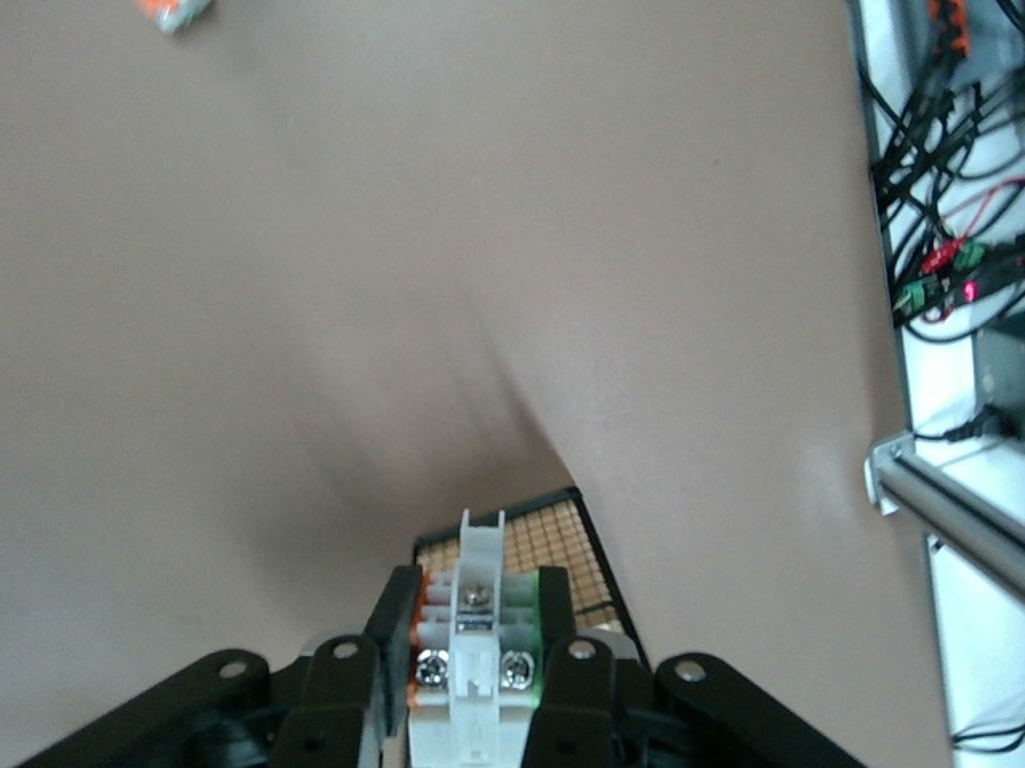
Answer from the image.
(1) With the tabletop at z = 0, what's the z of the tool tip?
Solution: 35.3 cm
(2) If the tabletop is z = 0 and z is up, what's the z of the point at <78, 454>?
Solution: 0.0 cm
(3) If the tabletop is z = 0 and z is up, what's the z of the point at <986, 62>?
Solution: 1.8 cm
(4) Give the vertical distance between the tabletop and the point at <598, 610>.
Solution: 14.9 cm
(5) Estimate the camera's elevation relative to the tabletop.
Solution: 48.3 cm
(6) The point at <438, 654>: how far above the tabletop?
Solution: 37.8 cm
